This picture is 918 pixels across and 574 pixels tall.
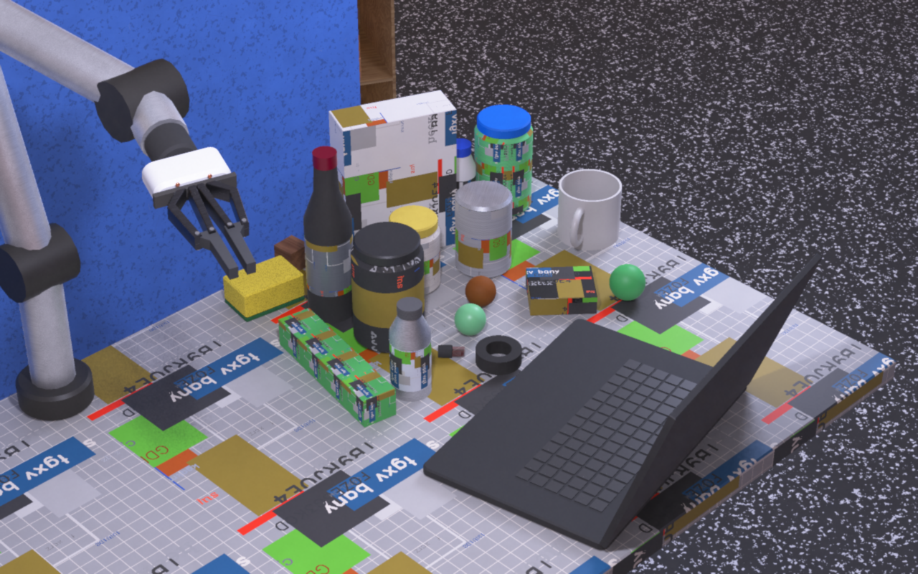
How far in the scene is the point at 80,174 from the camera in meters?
2.54

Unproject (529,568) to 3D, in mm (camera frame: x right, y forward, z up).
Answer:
(75, 1972, -299)

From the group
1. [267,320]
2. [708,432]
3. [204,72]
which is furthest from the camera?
[204,72]

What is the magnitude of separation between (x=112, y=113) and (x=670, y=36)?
9.943 feet

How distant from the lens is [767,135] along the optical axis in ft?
14.33

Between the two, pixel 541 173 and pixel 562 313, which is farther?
pixel 541 173

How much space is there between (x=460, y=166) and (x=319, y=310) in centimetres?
30.2

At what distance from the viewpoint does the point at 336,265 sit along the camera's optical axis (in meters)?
2.30

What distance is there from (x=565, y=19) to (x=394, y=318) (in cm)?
274.8

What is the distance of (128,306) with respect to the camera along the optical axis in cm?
271.2

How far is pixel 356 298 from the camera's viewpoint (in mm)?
2264

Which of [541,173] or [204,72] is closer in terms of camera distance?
[204,72]

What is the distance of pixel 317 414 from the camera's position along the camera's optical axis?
7.186ft

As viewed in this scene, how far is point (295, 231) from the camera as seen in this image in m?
2.90

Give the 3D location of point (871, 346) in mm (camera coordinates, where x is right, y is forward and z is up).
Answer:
(814, 3673, -118)

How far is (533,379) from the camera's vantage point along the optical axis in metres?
2.23

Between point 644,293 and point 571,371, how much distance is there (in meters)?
0.21
